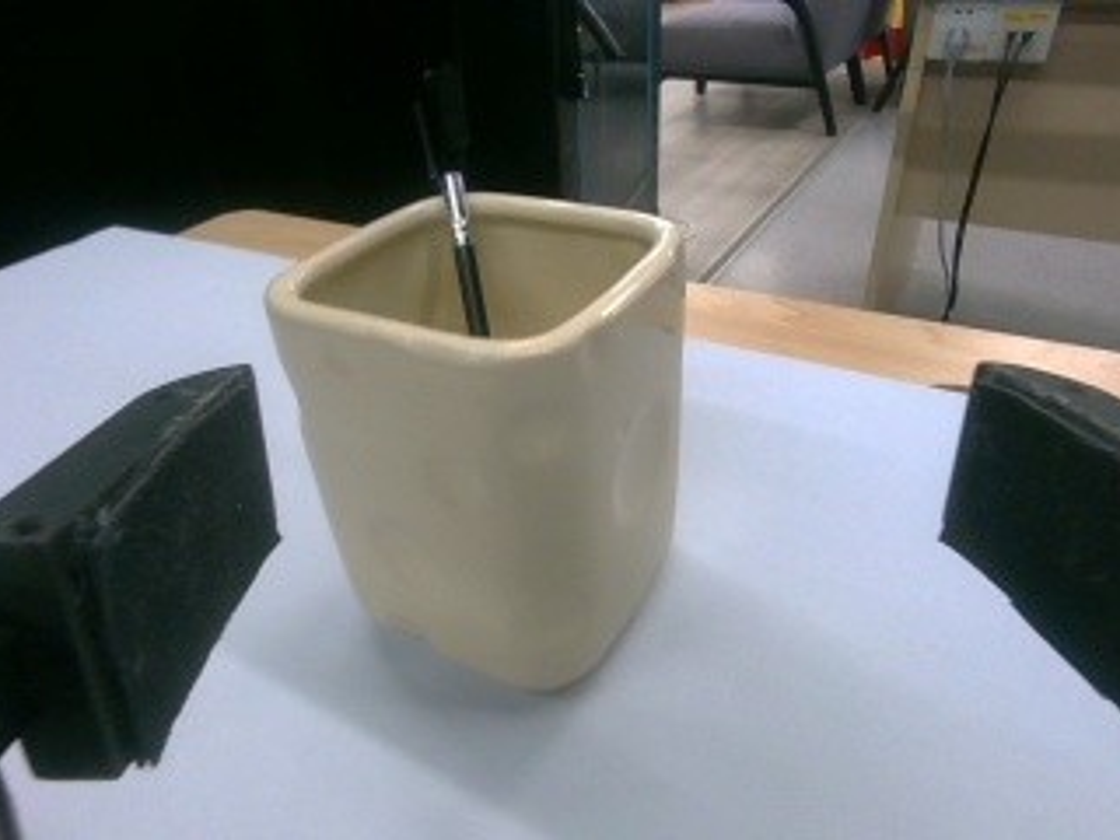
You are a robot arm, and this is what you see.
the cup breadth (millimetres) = 96
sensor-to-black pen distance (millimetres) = 210
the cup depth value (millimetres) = 151
